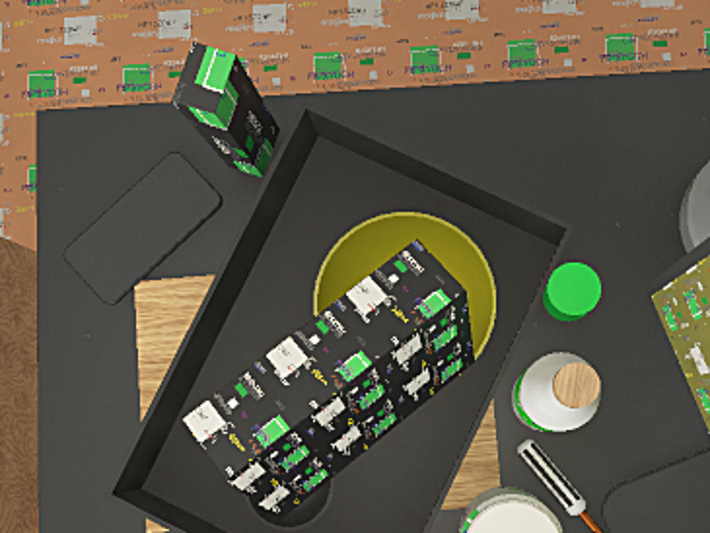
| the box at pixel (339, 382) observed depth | 61.2cm |
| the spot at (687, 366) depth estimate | 62.6cm |
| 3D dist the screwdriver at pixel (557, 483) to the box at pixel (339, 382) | 27.0cm |
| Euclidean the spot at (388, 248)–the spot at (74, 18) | 126.9cm |
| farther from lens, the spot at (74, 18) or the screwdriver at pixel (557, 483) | the spot at (74, 18) |
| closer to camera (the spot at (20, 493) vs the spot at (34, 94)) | the spot at (20, 493) |
